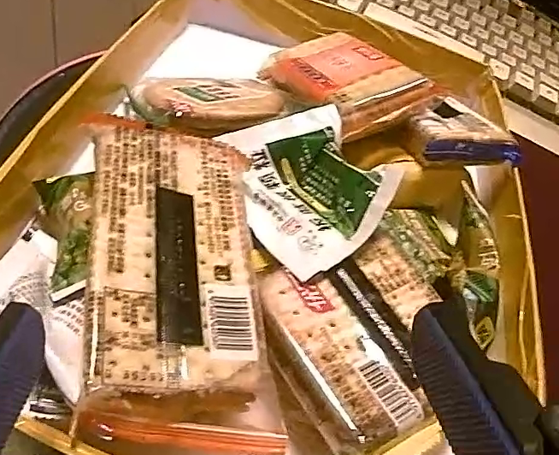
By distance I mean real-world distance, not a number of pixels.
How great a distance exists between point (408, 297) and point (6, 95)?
118.4 centimetres

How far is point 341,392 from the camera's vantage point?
0.172 m

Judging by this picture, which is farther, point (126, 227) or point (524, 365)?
point (524, 365)

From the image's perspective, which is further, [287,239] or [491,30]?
[491,30]

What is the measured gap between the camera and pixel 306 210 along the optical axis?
0.726 ft

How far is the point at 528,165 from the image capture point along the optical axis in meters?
0.348

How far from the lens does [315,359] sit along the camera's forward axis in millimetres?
179

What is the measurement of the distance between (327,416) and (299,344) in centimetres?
2.8

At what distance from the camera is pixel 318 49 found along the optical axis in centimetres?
31.7

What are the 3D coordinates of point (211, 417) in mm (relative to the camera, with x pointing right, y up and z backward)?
(-20, -59, -153)

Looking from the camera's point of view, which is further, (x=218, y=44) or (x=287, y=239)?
(x=218, y=44)

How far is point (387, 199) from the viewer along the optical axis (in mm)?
215

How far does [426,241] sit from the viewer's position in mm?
247

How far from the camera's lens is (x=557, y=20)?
1.385ft

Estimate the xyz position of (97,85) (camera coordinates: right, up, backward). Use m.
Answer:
(-0.094, 0.073, -0.254)

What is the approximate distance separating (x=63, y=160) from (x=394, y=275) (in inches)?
6.25

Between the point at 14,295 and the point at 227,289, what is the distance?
72 millimetres

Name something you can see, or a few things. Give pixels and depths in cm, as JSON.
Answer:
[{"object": "green-and-white sachet", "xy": [308, 188], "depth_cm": 23.5}, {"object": "speckled tan cracker pack", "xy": [176, 264], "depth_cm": 17.0}, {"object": "red-orange pack", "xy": [351, 72], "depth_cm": 28.3}, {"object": "gold-foil box", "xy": [518, 204], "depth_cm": 25.8}]
